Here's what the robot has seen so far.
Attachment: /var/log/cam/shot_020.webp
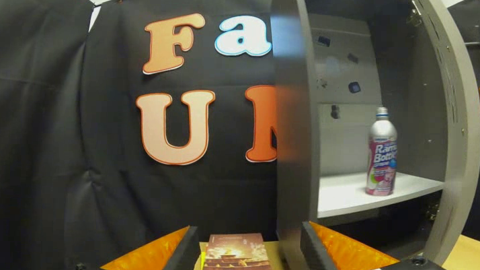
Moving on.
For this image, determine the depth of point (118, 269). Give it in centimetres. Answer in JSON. {"value_cm": 7.7}
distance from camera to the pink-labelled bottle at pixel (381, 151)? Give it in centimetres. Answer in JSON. {"value_cm": 35.9}
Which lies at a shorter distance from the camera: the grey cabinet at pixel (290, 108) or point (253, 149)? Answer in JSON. {"value": "grey cabinet at pixel (290, 108)"}
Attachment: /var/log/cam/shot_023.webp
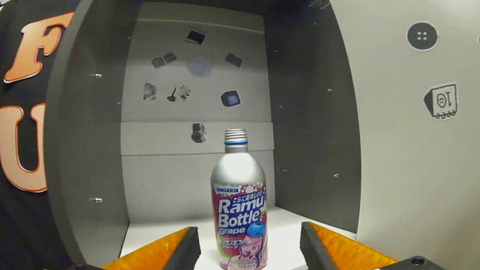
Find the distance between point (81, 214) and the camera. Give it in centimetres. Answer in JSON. {"value_cm": 14.4}
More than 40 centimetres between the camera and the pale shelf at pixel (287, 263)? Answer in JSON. {"value": false}
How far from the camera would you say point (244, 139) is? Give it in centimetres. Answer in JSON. {"value_cm": 24.3}
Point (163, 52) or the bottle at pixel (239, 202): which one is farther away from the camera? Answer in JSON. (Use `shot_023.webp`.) {"value": "point (163, 52)"}
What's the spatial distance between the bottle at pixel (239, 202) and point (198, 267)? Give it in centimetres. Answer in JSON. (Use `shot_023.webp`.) {"value_cm": 12.8}
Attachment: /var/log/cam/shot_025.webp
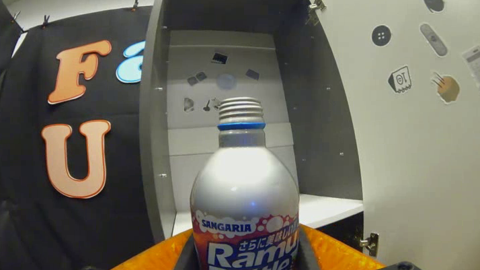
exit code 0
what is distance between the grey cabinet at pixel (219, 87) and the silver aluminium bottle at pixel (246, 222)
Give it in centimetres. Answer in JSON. {"value_cm": 55.3}
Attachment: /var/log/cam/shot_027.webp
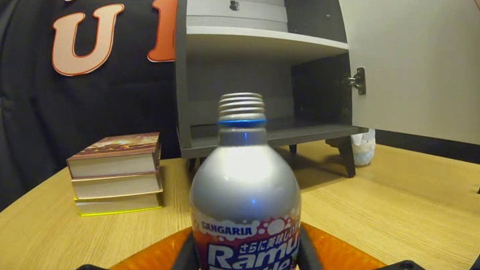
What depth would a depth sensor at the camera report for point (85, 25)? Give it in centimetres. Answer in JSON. {"value_cm": 54.2}
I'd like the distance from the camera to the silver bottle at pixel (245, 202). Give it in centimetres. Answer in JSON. {"value_cm": 8.8}
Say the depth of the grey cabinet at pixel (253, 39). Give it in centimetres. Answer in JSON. {"value_cm": 32.0}
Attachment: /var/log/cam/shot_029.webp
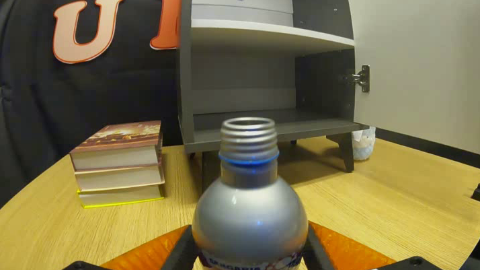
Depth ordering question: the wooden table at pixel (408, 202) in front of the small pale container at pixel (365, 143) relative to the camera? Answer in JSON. {"value": true}
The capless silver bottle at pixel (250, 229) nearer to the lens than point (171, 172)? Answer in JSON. {"value": true}
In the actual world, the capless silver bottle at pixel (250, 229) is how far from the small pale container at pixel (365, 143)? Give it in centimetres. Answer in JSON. {"value_cm": 47.5}
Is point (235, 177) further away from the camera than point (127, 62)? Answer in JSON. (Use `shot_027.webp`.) {"value": false}
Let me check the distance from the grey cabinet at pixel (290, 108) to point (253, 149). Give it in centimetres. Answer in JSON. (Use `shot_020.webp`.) {"value_cm": 34.1}
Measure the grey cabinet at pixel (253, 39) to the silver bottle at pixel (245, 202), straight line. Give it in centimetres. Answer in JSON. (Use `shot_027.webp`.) {"value_cm": 31.4}
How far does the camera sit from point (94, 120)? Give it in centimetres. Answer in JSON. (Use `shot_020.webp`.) {"value_cm": 73.7}
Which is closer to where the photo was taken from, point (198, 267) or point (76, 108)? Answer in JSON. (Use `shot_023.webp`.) {"value": "point (76, 108)"}
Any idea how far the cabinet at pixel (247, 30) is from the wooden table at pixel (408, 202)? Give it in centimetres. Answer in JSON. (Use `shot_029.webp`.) {"value_cm": 44.6}
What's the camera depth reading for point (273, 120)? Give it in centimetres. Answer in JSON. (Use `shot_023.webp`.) {"value_cm": 51.0}
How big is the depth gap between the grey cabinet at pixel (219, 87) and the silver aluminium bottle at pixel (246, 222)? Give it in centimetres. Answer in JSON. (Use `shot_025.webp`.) {"value_cm": 51.2}
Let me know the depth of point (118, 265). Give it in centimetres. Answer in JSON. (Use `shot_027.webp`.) {"value_cm": 7.7}
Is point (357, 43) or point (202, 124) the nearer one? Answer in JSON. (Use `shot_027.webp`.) {"value": "point (357, 43)"}
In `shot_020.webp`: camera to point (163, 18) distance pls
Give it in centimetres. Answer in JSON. {"value_cm": 79.7}
